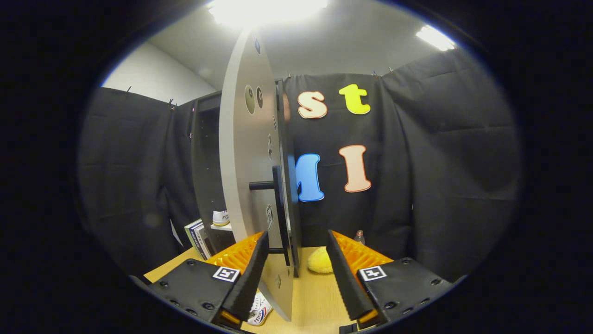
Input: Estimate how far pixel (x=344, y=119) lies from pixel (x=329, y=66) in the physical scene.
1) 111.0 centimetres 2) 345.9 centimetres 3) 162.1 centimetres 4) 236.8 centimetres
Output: 1
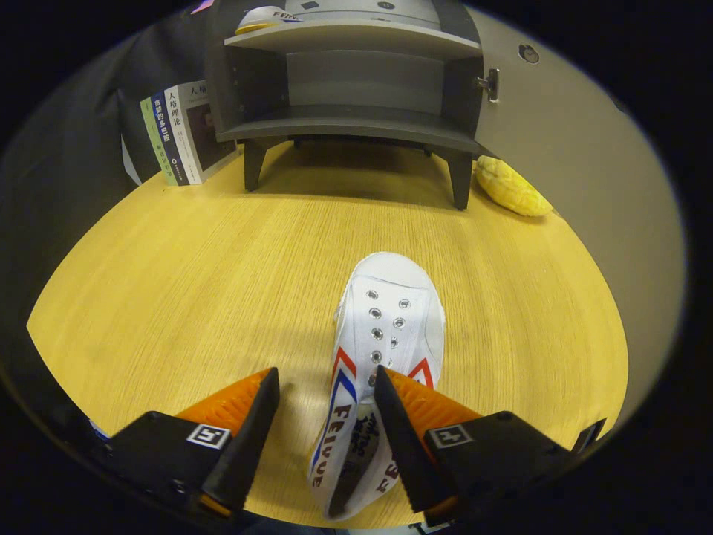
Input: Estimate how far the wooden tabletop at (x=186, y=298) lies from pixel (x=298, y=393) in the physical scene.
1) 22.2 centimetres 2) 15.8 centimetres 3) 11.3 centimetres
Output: 2
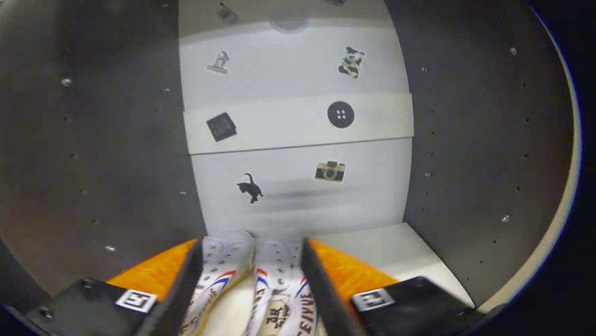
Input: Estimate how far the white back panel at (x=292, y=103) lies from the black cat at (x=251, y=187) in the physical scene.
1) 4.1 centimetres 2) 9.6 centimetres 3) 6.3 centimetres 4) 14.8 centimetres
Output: 4
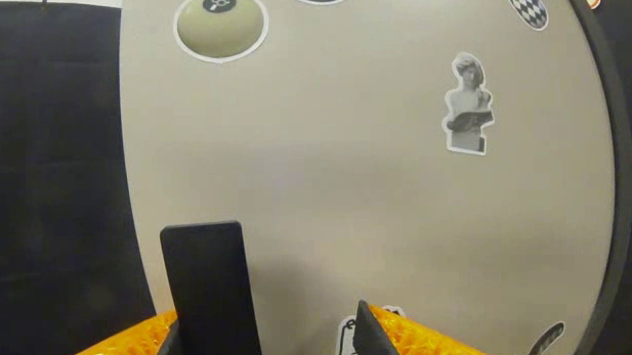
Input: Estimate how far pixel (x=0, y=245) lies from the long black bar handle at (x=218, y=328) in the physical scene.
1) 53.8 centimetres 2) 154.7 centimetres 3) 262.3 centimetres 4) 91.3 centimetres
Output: 4
